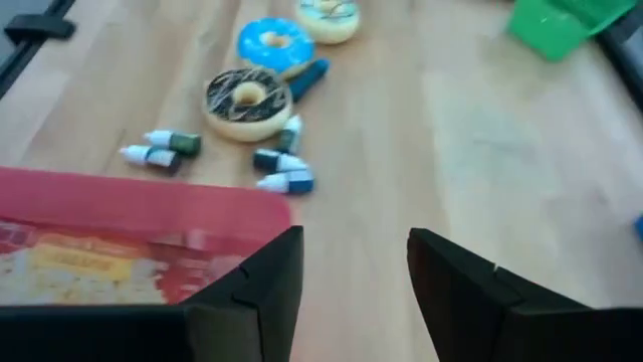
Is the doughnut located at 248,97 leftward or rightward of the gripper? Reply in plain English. Relative to my fingers, the doughnut located at 248,97 is on my left.
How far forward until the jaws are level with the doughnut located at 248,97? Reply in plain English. The approach depth from the fingertips to the doughnut located at 248,97 is about 8.7 in.
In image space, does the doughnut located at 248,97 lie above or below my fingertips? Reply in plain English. The doughnut located at 248,97 appears above the fingertips in the shot.
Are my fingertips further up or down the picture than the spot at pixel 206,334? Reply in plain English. The fingertips are further up in the picture.
